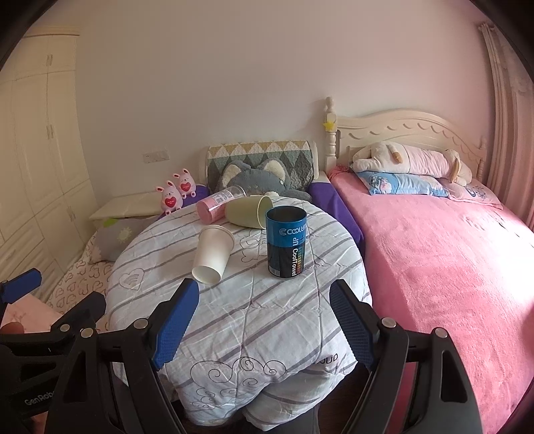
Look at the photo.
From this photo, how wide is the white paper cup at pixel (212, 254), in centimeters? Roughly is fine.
Approximately 6 centimeters.
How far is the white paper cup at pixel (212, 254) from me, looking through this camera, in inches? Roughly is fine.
14 inches.
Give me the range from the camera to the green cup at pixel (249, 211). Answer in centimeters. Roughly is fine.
The camera is 47 centimeters from the green cup at pixel (249, 211).
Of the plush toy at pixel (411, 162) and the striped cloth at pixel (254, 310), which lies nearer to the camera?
Looks like the striped cloth.
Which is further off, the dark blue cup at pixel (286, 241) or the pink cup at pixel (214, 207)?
Looks like the pink cup.
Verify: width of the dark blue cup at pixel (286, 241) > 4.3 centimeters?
Yep
